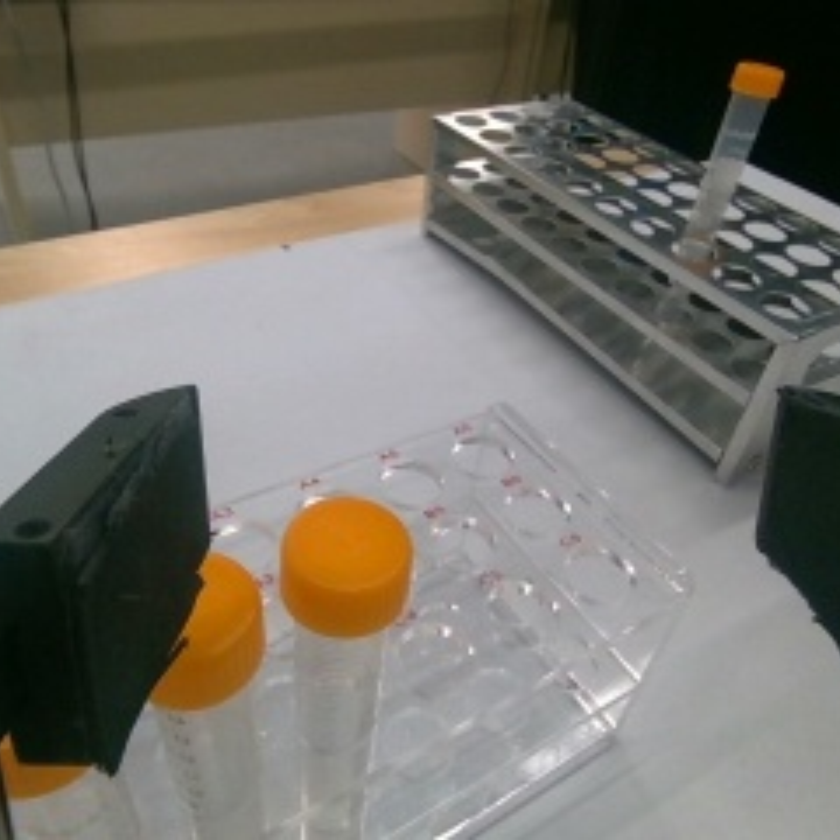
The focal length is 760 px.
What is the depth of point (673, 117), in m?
1.315
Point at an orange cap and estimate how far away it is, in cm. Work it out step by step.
Location: (348, 540)
Edges: (346, 498), (346, 635)
Apparent size = 635 - 498 = 137 px
Physical size ≈ 2.1 cm
Depth = focal length * physical size / apparent size = 760 * 2.1 / 137 = 11.6 cm
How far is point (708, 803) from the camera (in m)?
0.211
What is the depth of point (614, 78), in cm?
140.7
